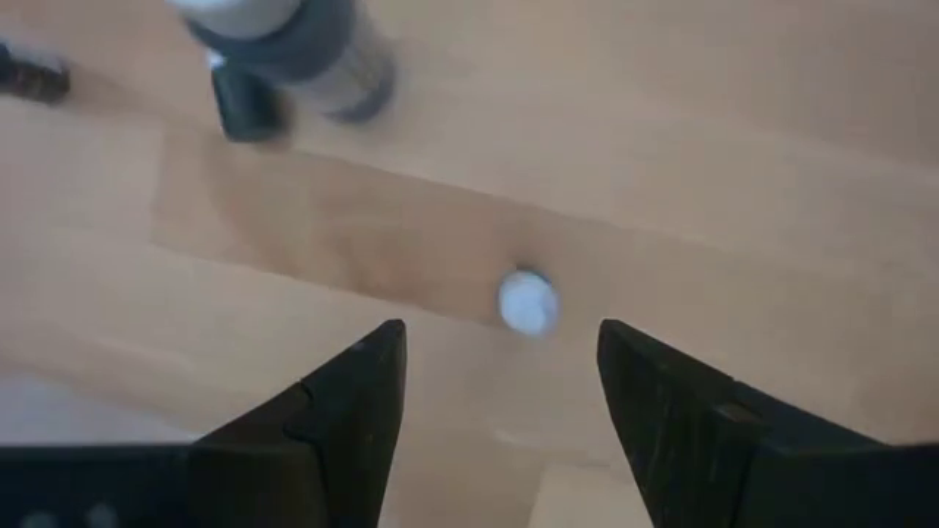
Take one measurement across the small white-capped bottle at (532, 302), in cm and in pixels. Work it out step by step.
Actual span ≈ 2.2 cm
Edge pixels: (499, 290), (558, 313)
Apparent span = √((558 − 499)² + (313 − 290)²) = 63 px
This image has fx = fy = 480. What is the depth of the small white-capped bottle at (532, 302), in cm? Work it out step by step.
Depth = focal length × actual span / apparent span = 480 × 2.2 / 63 = 16.8 cm
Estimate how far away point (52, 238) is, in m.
0.18
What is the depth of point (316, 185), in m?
0.17
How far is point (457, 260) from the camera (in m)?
0.17
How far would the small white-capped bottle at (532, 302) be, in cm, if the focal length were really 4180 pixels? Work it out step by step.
Depth = focal length × actual span / apparent span = 4180 × 2.2 / 63 = 146.0 cm
